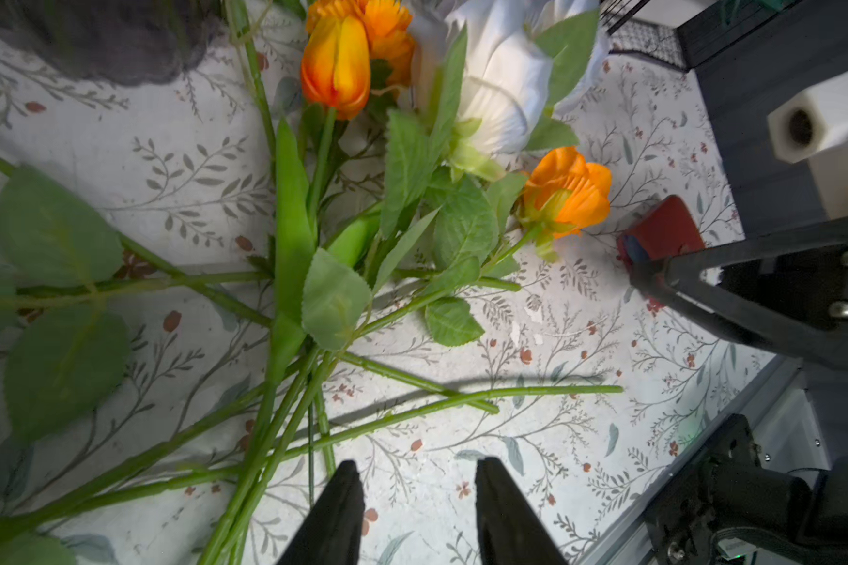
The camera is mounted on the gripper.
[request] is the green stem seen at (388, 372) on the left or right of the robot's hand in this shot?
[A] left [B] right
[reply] A
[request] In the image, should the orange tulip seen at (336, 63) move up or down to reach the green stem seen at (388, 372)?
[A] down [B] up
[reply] A
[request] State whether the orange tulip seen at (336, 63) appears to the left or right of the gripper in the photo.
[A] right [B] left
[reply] B
